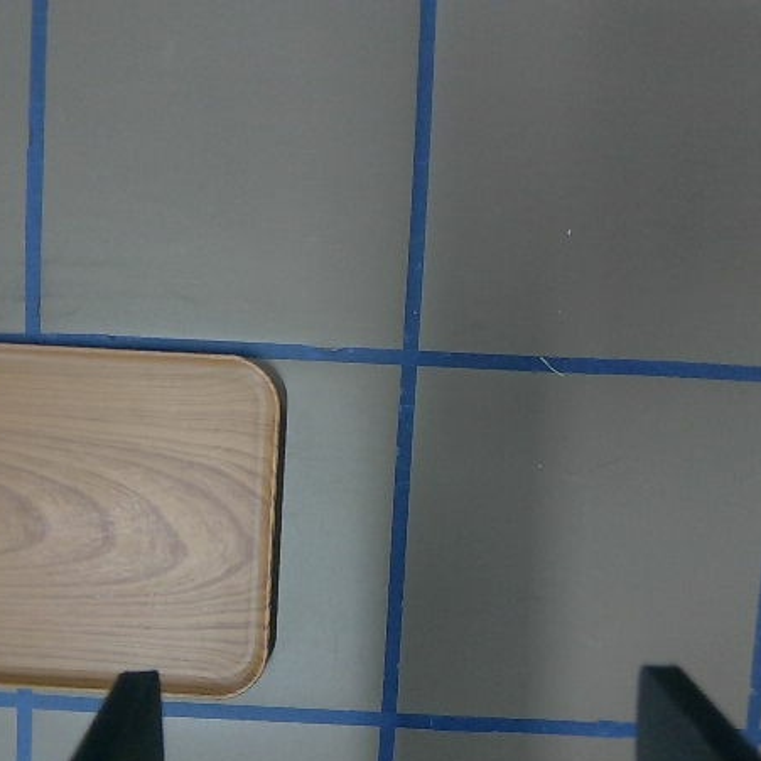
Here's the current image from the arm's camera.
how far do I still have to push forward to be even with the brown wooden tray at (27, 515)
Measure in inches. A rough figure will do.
about 14 in
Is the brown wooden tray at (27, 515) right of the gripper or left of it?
left
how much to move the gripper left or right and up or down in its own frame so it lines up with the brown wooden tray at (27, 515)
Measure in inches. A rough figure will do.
left by 8 in, down by 2 in
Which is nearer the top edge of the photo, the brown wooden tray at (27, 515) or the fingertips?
the brown wooden tray at (27, 515)
